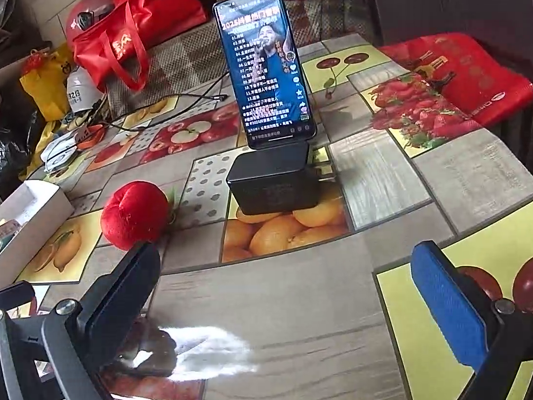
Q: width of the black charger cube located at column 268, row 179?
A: Probably around 6.7 cm.
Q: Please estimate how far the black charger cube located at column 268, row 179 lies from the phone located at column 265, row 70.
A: That's roughly 12.1 cm.
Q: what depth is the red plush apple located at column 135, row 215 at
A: Its depth is about 22.0 cm.
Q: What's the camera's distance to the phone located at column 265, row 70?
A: Approximately 28.6 cm.
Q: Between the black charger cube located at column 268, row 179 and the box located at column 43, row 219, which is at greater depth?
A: The box.
